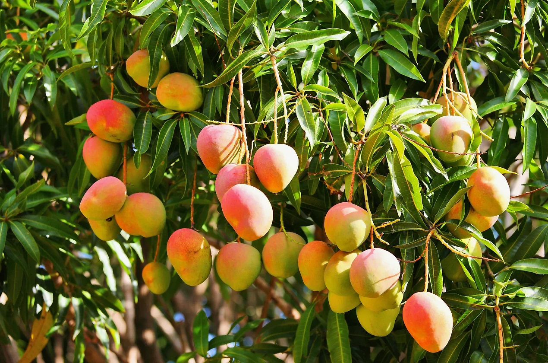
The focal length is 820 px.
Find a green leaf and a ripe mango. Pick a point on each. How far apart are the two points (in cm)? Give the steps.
Green leaf: pixel (401, 64), depth ≈ 163.1 cm
Ripe mango: pixel (190, 256), depth ≈ 148.5 cm
Gap in the image plane ≈ 54.5 cm
Depth gap = 163.1 − 148.5 = 14.6 cm
Total distance = √(gap in the image plane² + depth gap²) = √(54.5² + 14.6²) = 56.4 cm
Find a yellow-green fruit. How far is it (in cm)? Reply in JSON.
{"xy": [314, 264], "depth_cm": 141.2}
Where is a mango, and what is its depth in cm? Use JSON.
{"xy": [428, 320], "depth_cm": 128.5}
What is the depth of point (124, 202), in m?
1.540
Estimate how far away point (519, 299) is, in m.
1.477
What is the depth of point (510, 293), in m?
1.485
